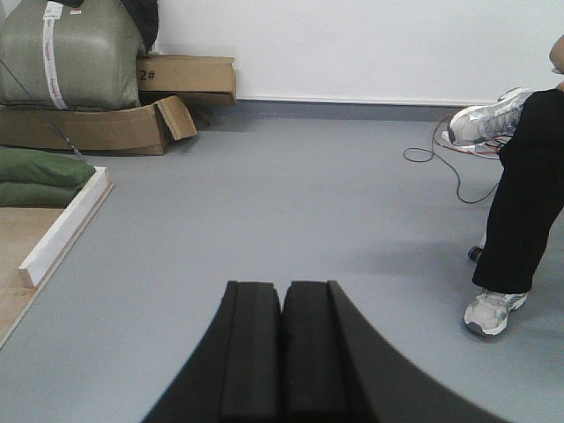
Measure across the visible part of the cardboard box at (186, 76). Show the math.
Actual size: about 25.2 cm
Edges: (186, 103), (187, 55)
Size in the image = sqrt((187 - 186)^2 + (103 - 55)^2) = 48 px
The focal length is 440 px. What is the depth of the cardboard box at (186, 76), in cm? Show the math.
Distance = focal length * actual size / size in the image = 440 * 25.2 / 48 = 231.0 cm
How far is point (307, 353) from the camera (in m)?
0.099
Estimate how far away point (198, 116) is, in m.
2.610
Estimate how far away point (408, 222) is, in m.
1.769
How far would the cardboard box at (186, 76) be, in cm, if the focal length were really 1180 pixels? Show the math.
Distance = focal length * actual size / size in the image = 1180 * 25.2 / 48 = 619.5 cm
